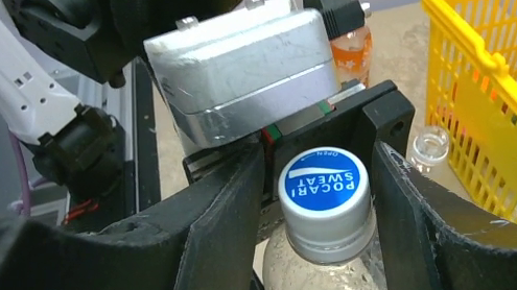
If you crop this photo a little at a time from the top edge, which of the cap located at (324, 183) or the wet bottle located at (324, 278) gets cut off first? the cap
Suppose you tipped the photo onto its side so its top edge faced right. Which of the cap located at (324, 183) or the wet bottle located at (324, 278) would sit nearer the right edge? the cap
